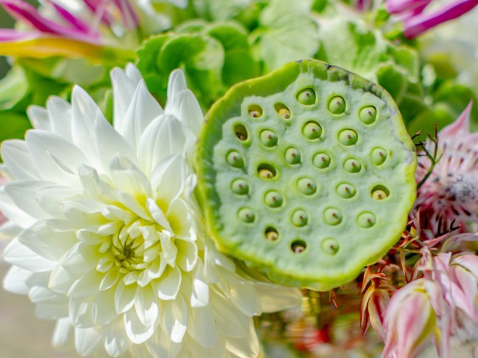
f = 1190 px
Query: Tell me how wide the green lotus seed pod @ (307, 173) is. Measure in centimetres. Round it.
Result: 7
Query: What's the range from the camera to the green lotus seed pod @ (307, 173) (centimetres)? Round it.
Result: 36
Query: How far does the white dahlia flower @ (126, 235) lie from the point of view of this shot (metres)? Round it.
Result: 0.36
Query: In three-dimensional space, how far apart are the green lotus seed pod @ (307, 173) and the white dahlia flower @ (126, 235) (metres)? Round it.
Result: 0.06
